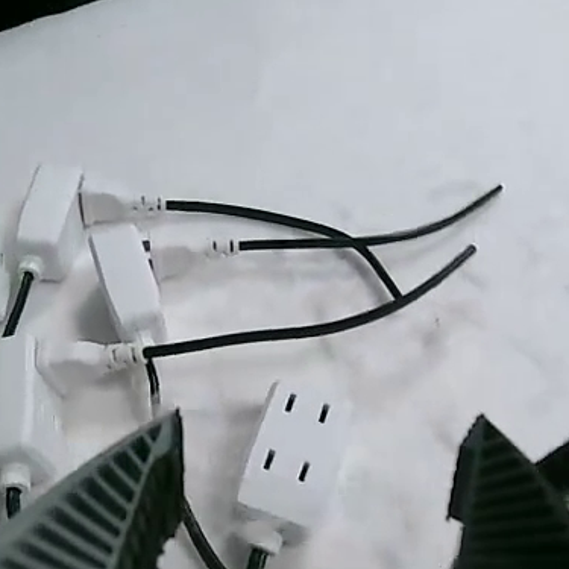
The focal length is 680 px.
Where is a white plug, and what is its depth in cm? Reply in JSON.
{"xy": [289, 483], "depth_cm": 21.7}
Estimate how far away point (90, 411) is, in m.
0.264
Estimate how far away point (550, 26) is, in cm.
37.8
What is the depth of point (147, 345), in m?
0.259
